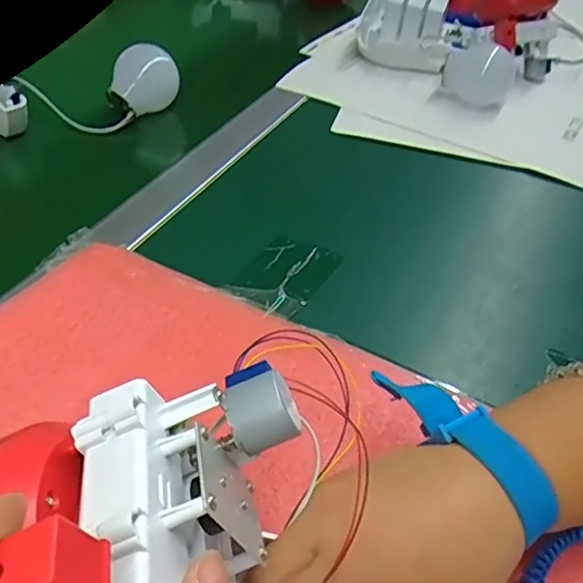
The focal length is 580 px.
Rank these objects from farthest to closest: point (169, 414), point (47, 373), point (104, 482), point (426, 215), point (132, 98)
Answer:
point (132, 98) → point (426, 215) → point (47, 373) → point (169, 414) → point (104, 482)

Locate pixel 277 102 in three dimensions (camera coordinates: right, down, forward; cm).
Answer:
(-1.5, -20.1, 61.5)

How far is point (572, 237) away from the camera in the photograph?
0.46 m

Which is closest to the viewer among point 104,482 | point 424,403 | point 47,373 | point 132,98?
point 104,482

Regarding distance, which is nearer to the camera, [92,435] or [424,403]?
[92,435]

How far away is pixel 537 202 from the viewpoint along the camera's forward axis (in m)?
0.48

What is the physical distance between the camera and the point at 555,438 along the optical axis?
25.5cm

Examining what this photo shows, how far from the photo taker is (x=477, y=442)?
0.743 feet

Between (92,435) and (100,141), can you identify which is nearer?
(92,435)

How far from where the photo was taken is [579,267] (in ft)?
1.44

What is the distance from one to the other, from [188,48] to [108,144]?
381mm

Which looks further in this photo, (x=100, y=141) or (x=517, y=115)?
(x=517, y=115)

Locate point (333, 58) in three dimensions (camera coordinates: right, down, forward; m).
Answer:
(0.049, -0.272, 0.675)

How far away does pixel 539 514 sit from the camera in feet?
0.70

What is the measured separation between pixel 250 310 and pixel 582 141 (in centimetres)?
50.9

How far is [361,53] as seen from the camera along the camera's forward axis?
0.68 metres

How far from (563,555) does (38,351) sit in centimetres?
29.4

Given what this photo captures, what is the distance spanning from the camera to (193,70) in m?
0.87

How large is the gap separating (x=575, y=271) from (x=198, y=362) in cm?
28.9

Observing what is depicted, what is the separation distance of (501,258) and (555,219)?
69 millimetres

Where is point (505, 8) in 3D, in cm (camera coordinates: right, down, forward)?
(24.3, -32.0, 65.5)

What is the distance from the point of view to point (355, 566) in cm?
18.4

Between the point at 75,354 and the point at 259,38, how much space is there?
0.70 meters
